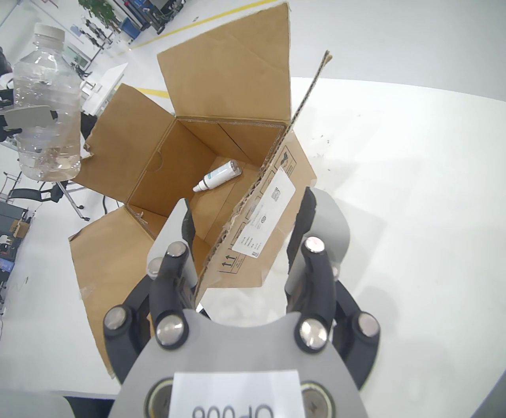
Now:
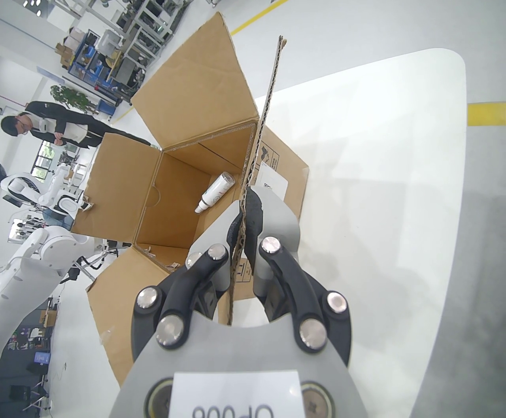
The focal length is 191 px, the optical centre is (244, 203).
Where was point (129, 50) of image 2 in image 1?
out of view
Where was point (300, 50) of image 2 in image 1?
[368, 41]
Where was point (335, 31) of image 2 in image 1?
[412, 35]
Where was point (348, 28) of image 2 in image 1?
[427, 38]
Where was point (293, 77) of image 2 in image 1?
[351, 66]
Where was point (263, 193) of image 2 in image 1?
moved
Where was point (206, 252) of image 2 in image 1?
moved
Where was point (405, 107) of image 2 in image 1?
out of view
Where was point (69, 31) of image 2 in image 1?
out of view
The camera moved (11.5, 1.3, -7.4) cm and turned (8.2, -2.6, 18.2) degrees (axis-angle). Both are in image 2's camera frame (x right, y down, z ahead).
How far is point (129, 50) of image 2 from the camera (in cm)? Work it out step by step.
Same point in image 1: out of view, so can't triangulate
Depth by eye ≈ 401.1 cm
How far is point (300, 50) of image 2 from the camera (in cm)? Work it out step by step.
Same point in image 1: (368, 41)
Lens distortion: too large to triangulate
Depth by eye ≈ 140.5 cm
